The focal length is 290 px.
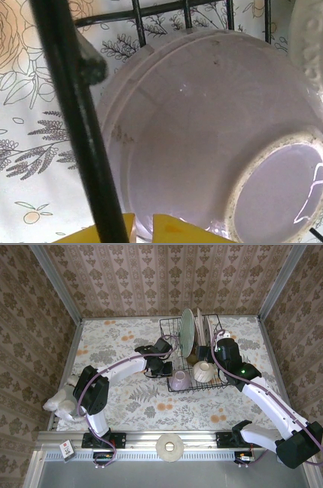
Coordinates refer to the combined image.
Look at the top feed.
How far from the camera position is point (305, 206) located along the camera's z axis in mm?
117

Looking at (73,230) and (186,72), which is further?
(73,230)

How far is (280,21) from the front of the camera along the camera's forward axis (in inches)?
7.96

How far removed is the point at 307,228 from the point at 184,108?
72 millimetres

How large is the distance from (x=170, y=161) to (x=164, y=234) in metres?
0.032

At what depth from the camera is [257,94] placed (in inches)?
4.06

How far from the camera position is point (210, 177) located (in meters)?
0.100

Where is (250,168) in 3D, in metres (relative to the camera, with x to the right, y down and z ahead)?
(0.028, 0.015, 0.097)

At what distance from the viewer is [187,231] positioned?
78 millimetres

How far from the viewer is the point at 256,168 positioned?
9.8 cm

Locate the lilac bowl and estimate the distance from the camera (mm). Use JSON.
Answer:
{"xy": [211, 158], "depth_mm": 100}

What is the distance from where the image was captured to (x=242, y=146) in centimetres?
9.8

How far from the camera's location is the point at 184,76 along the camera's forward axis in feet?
0.360

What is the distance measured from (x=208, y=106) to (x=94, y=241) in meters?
0.057

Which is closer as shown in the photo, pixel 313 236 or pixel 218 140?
pixel 218 140

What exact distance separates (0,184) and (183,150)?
107 millimetres

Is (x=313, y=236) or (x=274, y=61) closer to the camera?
(x=274, y=61)

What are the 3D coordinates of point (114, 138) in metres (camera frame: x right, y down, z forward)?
(-0.019, 0.007, 0.119)
